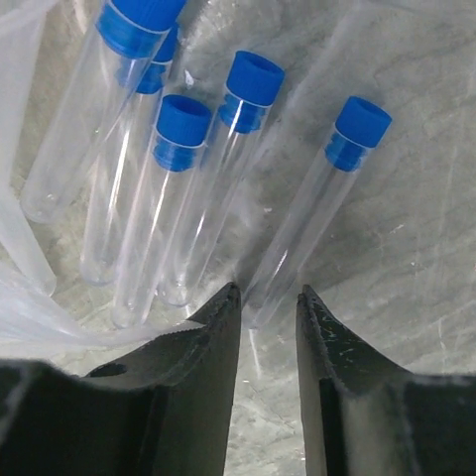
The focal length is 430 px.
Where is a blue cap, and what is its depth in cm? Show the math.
Location: (257, 74)
Edges: (230, 70), (279, 88)
Apparent size = √((279 - 230)² + (88 - 70)²) = 52 px
Physical size ≈ 1.2 cm
Depth = focal length × physical size / apparent size = 430 × 1.2 / 52 = 9.9 cm
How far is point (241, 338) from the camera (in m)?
0.166
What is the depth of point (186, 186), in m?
0.127
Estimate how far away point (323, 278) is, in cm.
14.9
